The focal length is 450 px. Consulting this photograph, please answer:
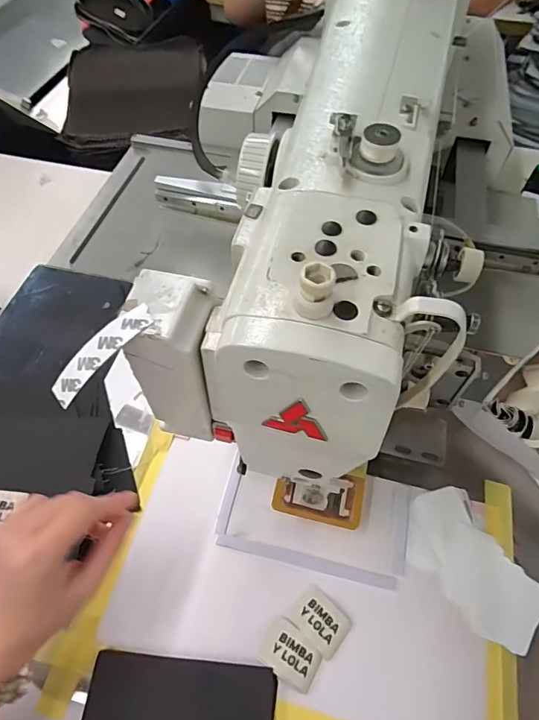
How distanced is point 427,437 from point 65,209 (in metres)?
0.67

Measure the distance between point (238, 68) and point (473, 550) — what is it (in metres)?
0.83

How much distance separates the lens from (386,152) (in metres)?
0.29

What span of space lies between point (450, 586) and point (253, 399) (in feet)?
0.92

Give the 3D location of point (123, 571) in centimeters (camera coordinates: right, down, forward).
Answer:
(-13.0, 18.8, 38.9)

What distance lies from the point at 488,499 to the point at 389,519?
99 millimetres

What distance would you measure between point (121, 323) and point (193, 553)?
0.26m

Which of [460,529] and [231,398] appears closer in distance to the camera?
[231,398]

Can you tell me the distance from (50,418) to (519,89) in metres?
1.60

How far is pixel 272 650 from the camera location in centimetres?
35.5

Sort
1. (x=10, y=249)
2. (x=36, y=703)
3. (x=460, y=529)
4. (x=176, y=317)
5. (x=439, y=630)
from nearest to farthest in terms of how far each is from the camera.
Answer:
1. (x=176, y=317)
2. (x=36, y=703)
3. (x=439, y=630)
4. (x=460, y=529)
5. (x=10, y=249)

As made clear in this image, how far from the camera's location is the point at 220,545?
0.40 metres

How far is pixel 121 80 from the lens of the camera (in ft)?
2.74

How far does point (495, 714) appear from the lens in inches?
13.44

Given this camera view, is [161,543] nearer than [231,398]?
No

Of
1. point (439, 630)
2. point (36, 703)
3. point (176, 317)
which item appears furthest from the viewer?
point (439, 630)

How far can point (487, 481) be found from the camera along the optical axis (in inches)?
17.43

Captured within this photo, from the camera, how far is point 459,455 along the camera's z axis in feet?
1.49

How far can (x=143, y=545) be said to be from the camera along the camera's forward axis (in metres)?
0.40

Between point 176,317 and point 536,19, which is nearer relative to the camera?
point 176,317

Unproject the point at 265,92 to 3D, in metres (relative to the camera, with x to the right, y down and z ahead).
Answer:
(-0.008, -0.439, 0.749)

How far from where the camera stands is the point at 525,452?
44.0cm

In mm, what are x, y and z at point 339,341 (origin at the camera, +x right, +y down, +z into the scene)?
(33, -9, 216)
